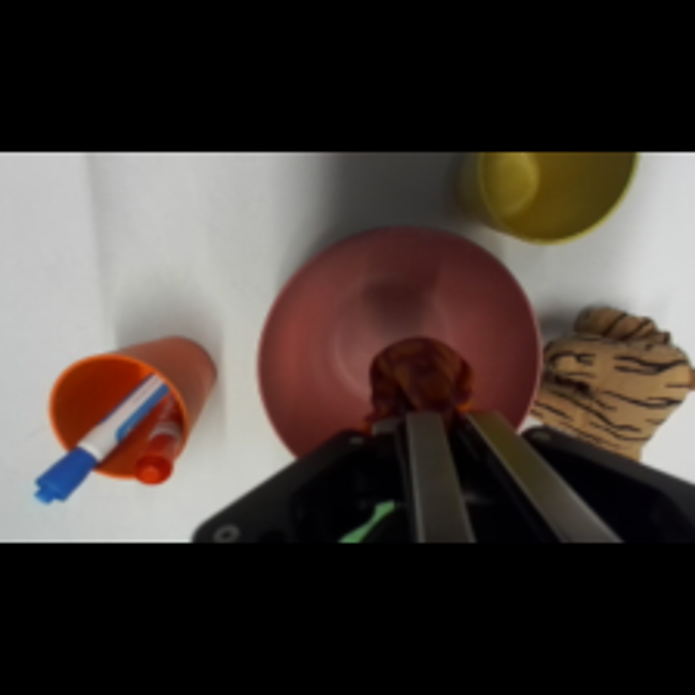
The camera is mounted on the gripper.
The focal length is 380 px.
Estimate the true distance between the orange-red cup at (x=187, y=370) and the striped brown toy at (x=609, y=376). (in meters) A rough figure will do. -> My estimate is 0.26 m.
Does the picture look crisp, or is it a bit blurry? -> a bit blurry
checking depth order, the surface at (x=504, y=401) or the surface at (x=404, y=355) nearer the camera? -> The surface at (x=404, y=355) is in front.
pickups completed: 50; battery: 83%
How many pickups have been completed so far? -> 50 pickups
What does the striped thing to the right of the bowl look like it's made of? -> soft plush fabric
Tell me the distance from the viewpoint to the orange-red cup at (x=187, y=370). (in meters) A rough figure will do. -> Looks like 0.24 m.
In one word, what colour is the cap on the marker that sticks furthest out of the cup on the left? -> Blue
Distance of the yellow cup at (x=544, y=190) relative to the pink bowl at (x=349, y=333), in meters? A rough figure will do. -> Close to 0.16 m.
